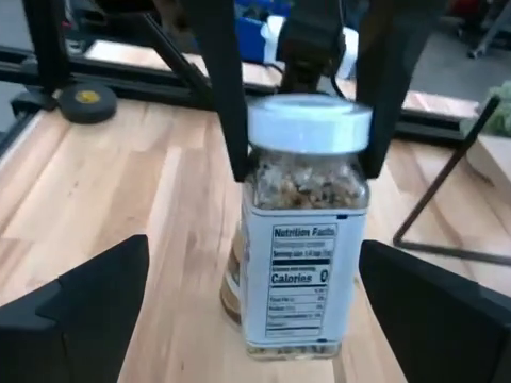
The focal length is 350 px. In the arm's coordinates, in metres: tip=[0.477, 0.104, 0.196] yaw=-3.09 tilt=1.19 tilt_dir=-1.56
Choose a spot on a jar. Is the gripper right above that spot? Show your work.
Jar: pixel (306, 189)
Spot straight below the gripper: (239, 316)
Error right in the picture ≈ 0.017 m
Error up in the picture ≈ 0.019 m
Picture right, in the arm's axes = (cos(yaw), sin(yaw)) = (cos(-3.09), sin(-3.09)) = (-0.999, -0.052)
Picture up, in the arm's axes = (-sin(yaw), cos(yaw)) = (0.052, -0.999)
Move = error right * picture right + error up * picture up = 0.017 * (-0.999, -0.052) + 0.019 * (0.052, -0.999) = (-0.016, -0.020) m
New position = tip + move = (0.477, 0.104) + (-0.016, -0.020) = (0.461, 0.084) m
Length of the move = sqrt((-0.016)^2 + (-0.020)^2) = 0.026 m
Lined up (within 0.02 m)? 0.026 >= 0.02, so no
